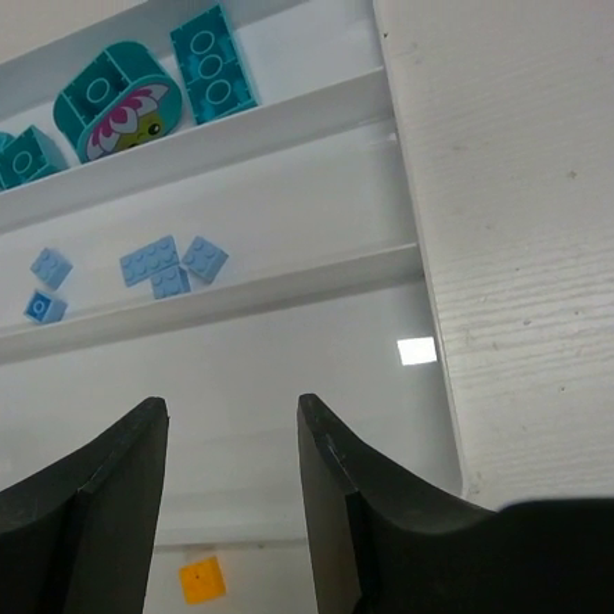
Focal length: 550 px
Input: To move the small light blue brick at pixel (x=203, y=257) to the centre of the picture, should it be slid left or right?
Output: right
Input: If you had to point to where the small light blue brick at pixel (x=203, y=257) is, would you point left or right of centre?
Output: left
Input: Sweeping a ruler's edge top-to-bottom across the picture, which object does it meet first, the small light blue lego at pixel (x=154, y=257) or the orange brick at pixel (x=203, y=585)?
Output: the small light blue lego
